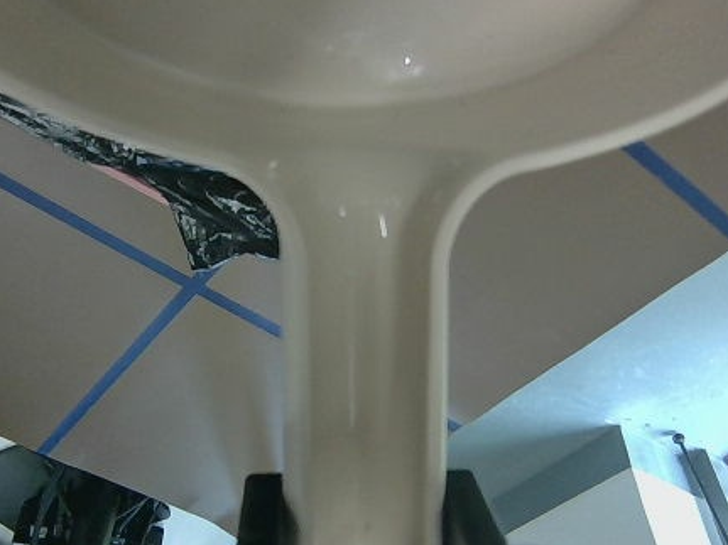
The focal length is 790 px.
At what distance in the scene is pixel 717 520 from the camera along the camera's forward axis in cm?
188.0

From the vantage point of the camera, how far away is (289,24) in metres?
0.198

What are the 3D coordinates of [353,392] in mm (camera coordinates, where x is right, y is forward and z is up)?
(-2, 148, -23)

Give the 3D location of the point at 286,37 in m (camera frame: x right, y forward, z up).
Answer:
(-0.019, 0.198, 0.058)

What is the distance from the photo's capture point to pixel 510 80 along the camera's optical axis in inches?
8.19

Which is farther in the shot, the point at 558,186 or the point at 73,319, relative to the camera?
the point at 73,319

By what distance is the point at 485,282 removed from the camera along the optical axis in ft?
1.670

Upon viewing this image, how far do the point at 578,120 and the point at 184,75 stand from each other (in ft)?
0.302

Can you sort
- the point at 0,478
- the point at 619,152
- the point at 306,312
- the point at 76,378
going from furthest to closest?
1. the point at 0,478
2. the point at 76,378
3. the point at 619,152
4. the point at 306,312

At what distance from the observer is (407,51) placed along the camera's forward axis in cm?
20.4

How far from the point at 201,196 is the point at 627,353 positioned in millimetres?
1577

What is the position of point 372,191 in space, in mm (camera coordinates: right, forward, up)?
(2, 152, 15)

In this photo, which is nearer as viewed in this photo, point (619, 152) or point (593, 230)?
point (619, 152)

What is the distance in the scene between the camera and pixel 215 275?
0.498 metres

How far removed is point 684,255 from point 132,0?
0.404 meters

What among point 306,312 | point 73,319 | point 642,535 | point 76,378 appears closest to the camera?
point 306,312

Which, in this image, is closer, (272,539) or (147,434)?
(272,539)

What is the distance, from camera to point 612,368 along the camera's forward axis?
179.0 centimetres

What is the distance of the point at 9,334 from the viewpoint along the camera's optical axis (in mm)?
529

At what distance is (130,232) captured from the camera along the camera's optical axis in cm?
47.4

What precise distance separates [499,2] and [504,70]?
1.7cm

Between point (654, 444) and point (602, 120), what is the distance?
1.940m

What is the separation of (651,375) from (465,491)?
178.8 centimetres
